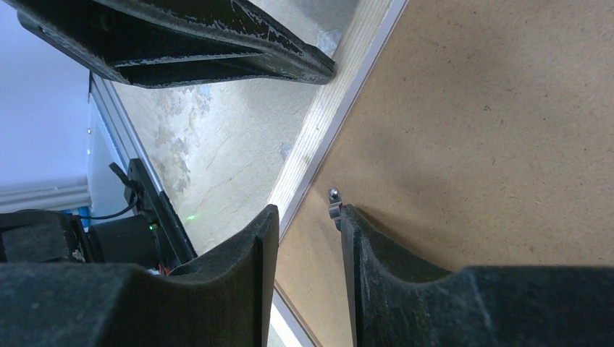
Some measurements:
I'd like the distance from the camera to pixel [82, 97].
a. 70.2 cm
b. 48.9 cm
b
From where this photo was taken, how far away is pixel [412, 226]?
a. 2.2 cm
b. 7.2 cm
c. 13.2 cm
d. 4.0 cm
c
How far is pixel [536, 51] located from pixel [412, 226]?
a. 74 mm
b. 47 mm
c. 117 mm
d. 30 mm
a
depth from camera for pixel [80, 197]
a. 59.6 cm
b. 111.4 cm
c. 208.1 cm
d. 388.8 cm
a
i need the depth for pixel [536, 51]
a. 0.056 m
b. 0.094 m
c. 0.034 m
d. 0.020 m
b
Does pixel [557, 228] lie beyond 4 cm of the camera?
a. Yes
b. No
a
